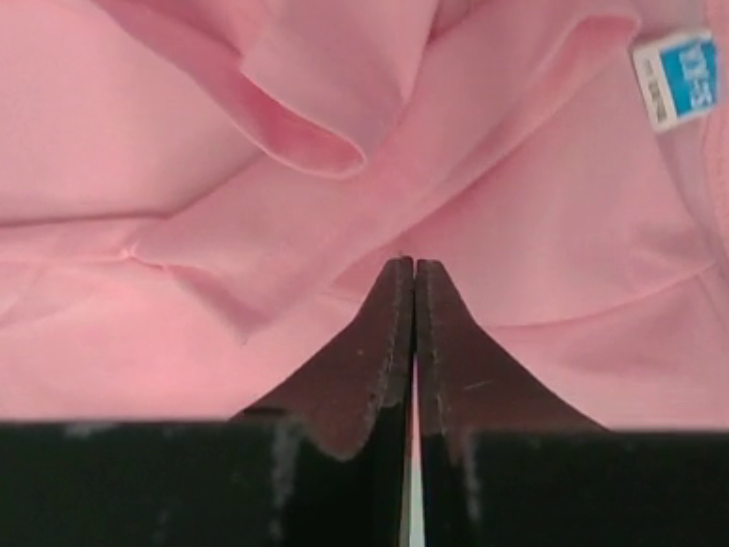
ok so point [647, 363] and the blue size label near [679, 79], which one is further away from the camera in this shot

point [647, 363]

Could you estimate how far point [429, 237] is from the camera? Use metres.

approximately 0.231 metres

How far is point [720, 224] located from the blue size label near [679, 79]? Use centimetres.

approximately 4.8 centimetres

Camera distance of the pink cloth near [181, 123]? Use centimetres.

approximately 23.8 centimetres

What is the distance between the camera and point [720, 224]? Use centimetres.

approximately 21.3 centimetres

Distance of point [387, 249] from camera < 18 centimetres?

no

